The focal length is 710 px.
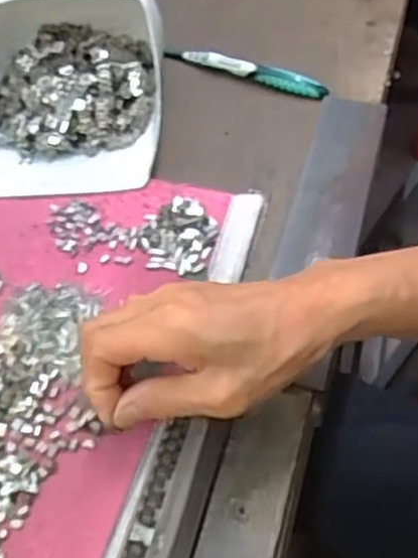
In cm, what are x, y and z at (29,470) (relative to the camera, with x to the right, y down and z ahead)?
(-9.6, 10.0, 39.2)

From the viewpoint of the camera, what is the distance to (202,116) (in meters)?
0.561

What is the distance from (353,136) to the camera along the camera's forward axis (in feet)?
1.736

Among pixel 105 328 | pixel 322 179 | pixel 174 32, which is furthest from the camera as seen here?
pixel 174 32

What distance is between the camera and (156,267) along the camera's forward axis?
46.5 centimetres

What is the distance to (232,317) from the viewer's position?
0.342 meters

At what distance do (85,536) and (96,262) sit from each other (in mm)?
168

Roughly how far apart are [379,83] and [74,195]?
0.266 metres

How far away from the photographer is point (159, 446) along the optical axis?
1.261ft

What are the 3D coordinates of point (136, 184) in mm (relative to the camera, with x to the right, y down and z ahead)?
(-53, -69, 510)

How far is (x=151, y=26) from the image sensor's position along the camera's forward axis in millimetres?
519

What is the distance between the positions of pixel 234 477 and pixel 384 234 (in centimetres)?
81.7

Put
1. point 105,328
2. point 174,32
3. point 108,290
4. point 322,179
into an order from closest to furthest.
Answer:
point 105,328 < point 108,290 < point 322,179 < point 174,32

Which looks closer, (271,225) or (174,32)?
(271,225)

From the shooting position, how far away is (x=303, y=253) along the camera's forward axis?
0.475 metres

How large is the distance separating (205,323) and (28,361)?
5.58 inches

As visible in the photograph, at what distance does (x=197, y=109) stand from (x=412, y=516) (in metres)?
0.337

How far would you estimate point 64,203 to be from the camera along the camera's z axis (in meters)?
0.500

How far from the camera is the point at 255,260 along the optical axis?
0.481 m

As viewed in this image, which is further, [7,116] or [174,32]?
[174,32]

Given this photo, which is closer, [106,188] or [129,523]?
[129,523]

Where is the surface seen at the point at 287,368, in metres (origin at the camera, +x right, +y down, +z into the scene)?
(0.037, 0.041, 0.351)

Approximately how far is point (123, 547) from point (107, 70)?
1.159 feet
